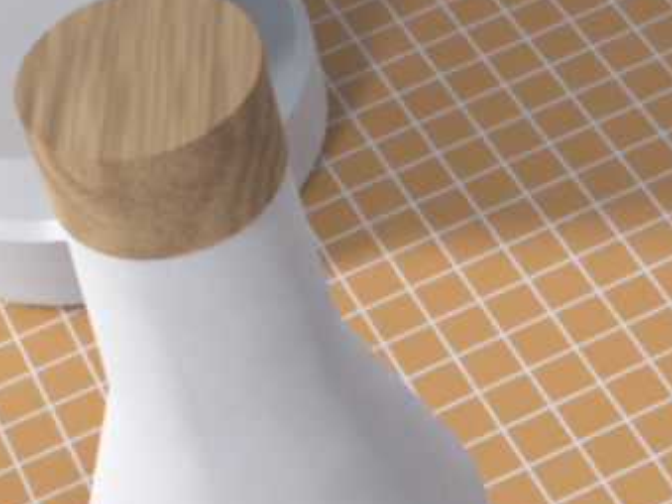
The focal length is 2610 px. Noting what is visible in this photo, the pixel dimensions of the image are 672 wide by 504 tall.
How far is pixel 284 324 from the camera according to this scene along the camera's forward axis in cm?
32.9

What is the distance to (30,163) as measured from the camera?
29.82 inches

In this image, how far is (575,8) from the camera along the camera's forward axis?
2.675ft

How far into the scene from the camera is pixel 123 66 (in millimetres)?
312

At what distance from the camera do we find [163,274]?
0.316 metres
